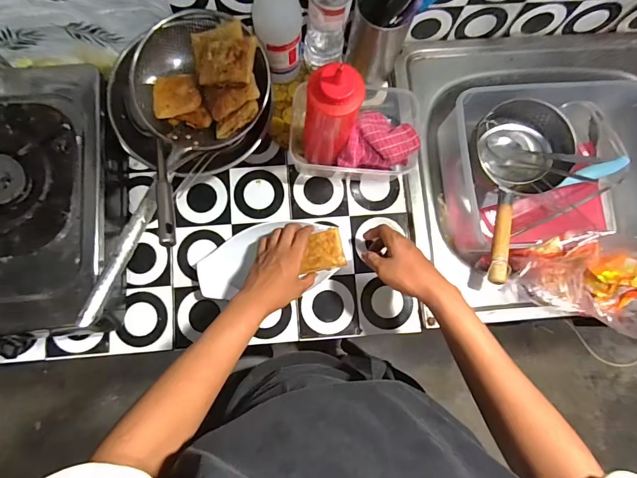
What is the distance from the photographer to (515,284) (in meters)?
0.63

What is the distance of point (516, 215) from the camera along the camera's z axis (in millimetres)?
723

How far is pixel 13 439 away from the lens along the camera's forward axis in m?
1.26

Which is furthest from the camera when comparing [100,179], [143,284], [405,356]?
[405,356]

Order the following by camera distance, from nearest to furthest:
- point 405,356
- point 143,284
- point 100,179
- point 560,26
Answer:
1. point 100,179
2. point 143,284
3. point 560,26
4. point 405,356

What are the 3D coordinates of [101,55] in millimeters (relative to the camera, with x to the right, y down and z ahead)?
(-374, -314, 634)

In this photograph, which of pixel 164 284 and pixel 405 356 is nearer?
pixel 164 284

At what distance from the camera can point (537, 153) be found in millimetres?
685

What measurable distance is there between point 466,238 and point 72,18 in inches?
29.72

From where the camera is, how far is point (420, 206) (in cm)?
64.2

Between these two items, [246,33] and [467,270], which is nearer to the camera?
[246,33]

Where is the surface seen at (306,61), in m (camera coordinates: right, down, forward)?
(-0.021, -0.301, 0.635)

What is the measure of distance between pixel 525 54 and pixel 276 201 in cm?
52.1

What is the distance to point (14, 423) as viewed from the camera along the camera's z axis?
4.125 feet

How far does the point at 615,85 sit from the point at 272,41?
2.102 ft

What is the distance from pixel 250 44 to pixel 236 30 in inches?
2.08

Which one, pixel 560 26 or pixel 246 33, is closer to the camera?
pixel 246 33

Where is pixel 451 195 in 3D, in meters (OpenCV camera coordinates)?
(0.255, -0.085, 0.735)

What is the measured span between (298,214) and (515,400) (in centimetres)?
40.1

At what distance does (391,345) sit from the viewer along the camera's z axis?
1319 mm

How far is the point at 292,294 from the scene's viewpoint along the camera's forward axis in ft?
1.75

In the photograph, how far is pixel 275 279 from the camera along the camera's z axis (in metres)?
0.53

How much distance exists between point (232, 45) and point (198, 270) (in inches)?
13.53
